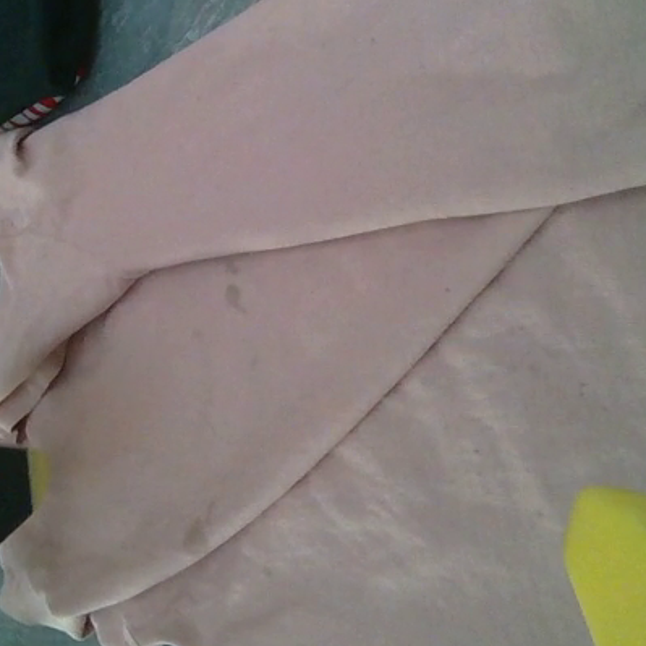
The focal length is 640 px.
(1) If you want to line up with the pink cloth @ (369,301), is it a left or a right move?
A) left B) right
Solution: B)
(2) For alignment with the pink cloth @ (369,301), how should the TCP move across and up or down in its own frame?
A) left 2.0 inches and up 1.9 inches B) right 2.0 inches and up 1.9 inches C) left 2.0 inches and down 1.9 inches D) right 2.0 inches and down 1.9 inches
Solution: D)
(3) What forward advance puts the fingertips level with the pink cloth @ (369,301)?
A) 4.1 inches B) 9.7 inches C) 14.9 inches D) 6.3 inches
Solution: D)
